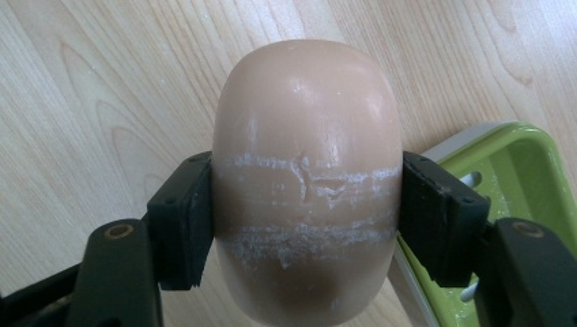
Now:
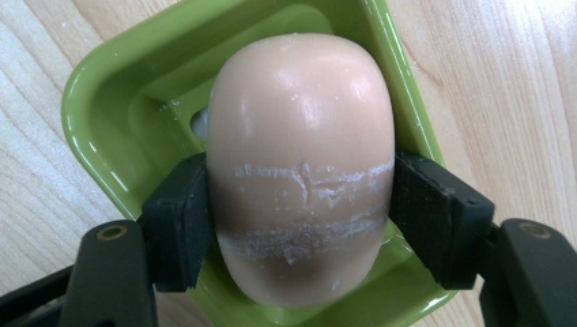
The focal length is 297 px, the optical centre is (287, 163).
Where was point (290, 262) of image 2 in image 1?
moved
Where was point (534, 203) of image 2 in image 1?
out of view
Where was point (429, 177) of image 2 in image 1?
on the gripper
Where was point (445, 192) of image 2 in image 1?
on the gripper
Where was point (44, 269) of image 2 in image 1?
hidden
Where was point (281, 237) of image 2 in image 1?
moved
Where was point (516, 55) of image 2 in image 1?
out of view
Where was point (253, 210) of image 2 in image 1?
moved
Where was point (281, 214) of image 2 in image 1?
moved
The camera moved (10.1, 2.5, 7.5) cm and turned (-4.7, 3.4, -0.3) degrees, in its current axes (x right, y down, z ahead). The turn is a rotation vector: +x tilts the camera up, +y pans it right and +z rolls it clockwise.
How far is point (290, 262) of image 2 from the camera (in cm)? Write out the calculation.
Match in image 1: it moved, so can't triangulate
Depth ≈ 8.3 cm
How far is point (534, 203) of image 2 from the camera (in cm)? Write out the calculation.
Match in image 1: out of view, so can't triangulate
Depth ≈ 15.8 cm
